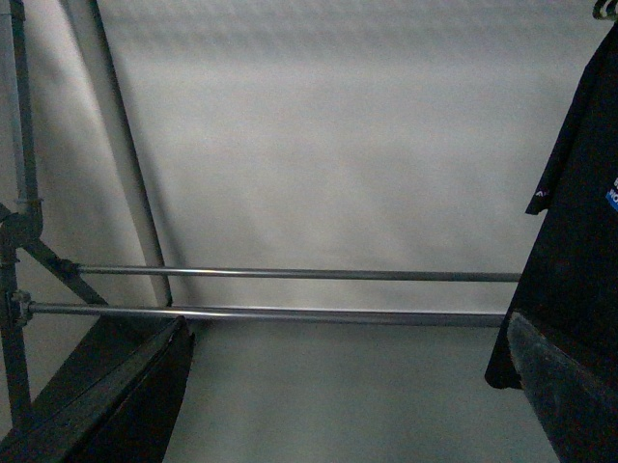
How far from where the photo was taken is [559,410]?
8.1 centimetres

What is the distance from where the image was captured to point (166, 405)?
8.5cm

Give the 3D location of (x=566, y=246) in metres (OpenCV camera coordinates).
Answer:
(0.450, 0.018, 0.667)

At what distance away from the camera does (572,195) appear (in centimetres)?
63.8

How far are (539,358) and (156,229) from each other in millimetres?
1424

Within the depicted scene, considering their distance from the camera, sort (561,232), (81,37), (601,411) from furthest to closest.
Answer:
1. (81,37)
2. (561,232)
3. (601,411)

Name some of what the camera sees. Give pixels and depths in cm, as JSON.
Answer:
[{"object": "grey rack", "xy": [20, 194], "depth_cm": 94.8}]

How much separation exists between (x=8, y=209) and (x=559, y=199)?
3.943ft

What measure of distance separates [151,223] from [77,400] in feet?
4.596

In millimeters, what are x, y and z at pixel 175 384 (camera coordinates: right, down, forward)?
(-31, 34, 89)

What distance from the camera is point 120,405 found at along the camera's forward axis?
69mm

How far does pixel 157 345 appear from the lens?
8.5 centimetres

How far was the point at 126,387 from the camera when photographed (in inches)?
2.84

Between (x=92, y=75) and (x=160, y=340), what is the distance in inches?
47.71

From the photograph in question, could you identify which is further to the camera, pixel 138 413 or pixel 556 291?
pixel 556 291

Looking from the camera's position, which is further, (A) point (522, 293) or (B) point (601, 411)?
(A) point (522, 293)

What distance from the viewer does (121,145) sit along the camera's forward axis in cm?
118.8

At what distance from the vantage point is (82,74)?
3.384 ft
